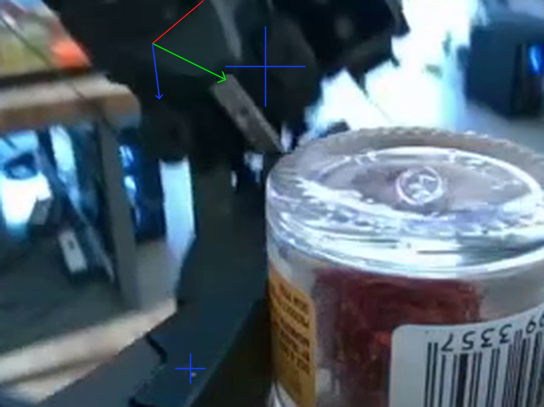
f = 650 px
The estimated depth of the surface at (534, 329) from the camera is 7.3cm.
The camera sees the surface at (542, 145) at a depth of 329.0cm.
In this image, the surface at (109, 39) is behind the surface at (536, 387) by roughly 13.0cm.
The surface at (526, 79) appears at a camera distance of 352.2cm.
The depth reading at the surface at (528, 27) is 348.5cm.
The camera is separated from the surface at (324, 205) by 7.9cm.
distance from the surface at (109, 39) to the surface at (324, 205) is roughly 15.1cm
